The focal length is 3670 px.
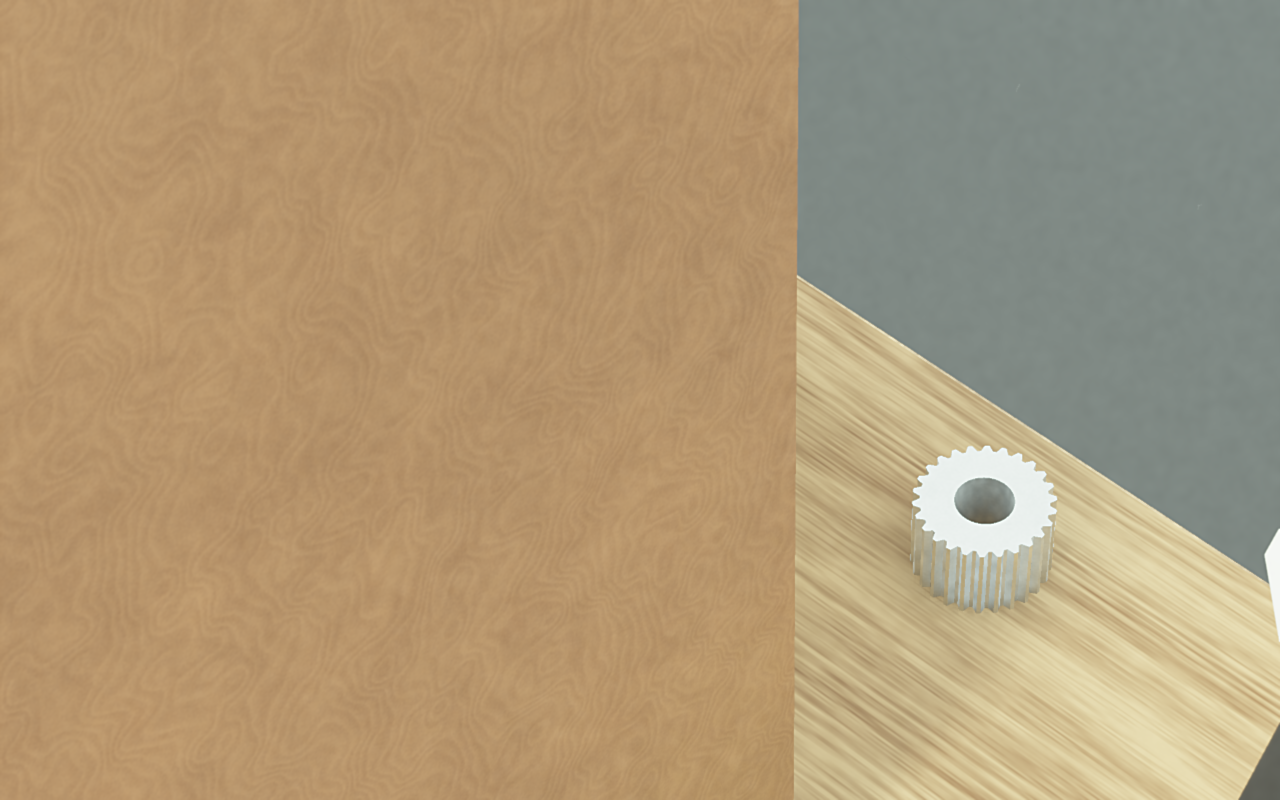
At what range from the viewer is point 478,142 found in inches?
21.67

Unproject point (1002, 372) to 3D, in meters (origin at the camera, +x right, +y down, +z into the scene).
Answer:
(0.171, -0.013, 1.729)

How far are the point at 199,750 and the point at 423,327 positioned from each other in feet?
0.252

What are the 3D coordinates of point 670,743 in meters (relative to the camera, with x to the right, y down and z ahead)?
(0.006, 0.067, 0.714)

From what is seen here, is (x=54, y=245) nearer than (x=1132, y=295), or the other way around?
(x=54, y=245)

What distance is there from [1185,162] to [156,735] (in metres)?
1.307

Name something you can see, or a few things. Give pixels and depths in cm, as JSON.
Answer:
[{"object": "gear", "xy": [982, 529], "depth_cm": 84.8}]

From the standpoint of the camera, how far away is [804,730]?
33.01 inches

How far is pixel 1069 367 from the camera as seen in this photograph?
68.10 inches

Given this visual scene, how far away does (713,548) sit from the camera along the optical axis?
2.243ft

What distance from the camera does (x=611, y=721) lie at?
688 millimetres

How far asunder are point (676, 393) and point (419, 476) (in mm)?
69

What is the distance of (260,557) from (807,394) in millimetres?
357

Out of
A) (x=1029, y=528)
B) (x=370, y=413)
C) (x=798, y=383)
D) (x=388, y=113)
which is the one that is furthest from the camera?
(x=798, y=383)

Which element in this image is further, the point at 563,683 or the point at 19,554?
the point at 563,683

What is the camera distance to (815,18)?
6.205ft

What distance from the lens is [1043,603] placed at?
0.861 m

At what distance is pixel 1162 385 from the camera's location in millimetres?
1721
